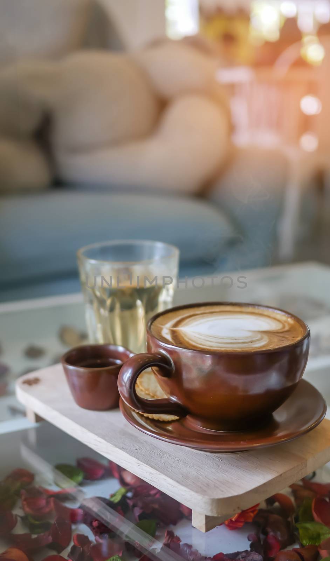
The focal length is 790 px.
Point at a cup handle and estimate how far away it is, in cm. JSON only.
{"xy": [132, 377], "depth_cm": 51.2}
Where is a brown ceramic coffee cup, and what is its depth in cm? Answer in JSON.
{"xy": [217, 376], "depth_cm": 51.0}
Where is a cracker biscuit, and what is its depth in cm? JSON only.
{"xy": [148, 397], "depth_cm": 59.1}
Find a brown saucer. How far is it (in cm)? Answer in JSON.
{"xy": [236, 442], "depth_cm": 51.1}
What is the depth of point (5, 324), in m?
0.926
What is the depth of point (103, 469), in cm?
59.7
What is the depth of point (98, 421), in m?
0.590
